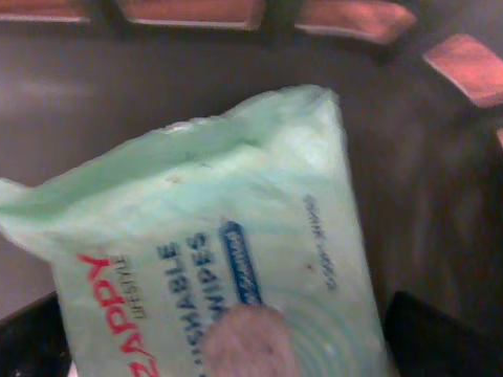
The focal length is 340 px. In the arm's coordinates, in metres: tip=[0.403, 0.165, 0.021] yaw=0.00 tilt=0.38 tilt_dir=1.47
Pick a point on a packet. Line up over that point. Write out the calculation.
Packet: at (198, 224)
Going straight down, the gripper lands at: (226, 309)
Offset right in the image: about -0.007 m
Offset up in the image: about 0.028 m
Image right, in the arm's axes = (cos(yaw), sin(yaw)) = (cos(0.00), sin(0.00)) = (1.000, 0.000)
Image up, in the arm's axes = (-sin(yaw), cos(yaw)) = (0.000, 1.000)
Move = offset right * image right + offset up * image up = -0.007 * (1.000, 0.000) + 0.028 * (0.000, 1.000) = (-0.007, 0.028) m
Goal = tip + move = (0.403, 0.165) + (-0.007, 0.028) = (0.396, 0.193) m
Length of the move = sqrt((-0.007)^2 + 0.028^2) = 0.029 m
Lined up already (within 0.02 m)? 0.029 >= 0.02, so no
